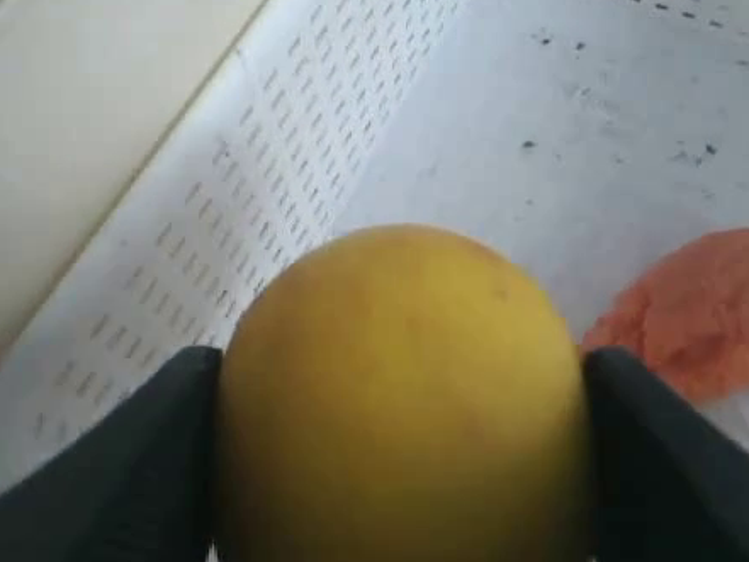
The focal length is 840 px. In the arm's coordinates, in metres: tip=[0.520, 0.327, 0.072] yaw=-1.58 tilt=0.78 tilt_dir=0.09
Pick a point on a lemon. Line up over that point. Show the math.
Lemon: at (403, 364)
Where the gripper would land: (394, 397)
Offset right in the image ≈ 0.003 m
Offset up in the image ≈ -0.002 m
Image right, in the arm's axes = (cos(yaw), sin(yaw)) = (cos(-1.58), sin(-1.58)) = (-0.009, -1.000)
Image up, in the arm's axes = (-sin(yaw), cos(yaw)) = (1.000, -0.009)
Move = offset right × image right + offset up × image up = 0.003 × (-0.009, -1.000) + (-0.002) × (1.000, -0.009) = (-0.002, -0.003) m
Goal = tip + move = (0.520, 0.327) + (-0.002, -0.003) = (0.518, 0.324) m
Distance to move = √((-0.002)² + (-0.003)²) = 0.004 m
Already lined up (within 0.02 m)? 0.004 < 0.02, so yes
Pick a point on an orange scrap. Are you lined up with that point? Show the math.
Orange scrap: at (700, 313)
Where the gripper would land: (394, 397)
Offset right in the image ≈ 0.064 m
Offset up in the image ≈ 0.030 m
Image right, in the arm's axes = (cos(yaw), sin(yaw)) = (cos(-1.58), sin(-1.58)) = (-0.009, -1.000)
Image up, in the arm's axes = (-sin(yaw), cos(yaw)) = (1.000, -0.009)
Move = offset right × image right + offset up × image up = 0.064 × (-0.009, -1.000) + 0.030 × (1.000, -0.009) = (0.029, -0.064) m
Goal = tip + move = (0.520, 0.327) + (0.029, -0.064) = (0.549, 0.263) m
Distance to move = √(0.029² + (-0.064)²) = 0.070 m
Lined up (within 0.02 m)? 0.070 ≥ 0.02, so no
